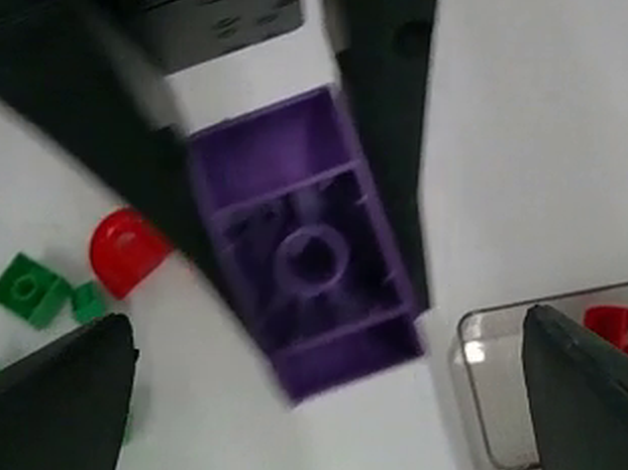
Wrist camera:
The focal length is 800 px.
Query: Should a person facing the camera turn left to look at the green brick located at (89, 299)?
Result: no
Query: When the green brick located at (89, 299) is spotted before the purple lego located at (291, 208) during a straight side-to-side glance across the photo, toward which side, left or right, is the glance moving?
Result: right
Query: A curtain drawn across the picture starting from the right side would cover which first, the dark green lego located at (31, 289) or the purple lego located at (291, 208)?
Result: the purple lego
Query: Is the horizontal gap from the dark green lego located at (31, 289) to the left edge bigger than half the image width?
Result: no
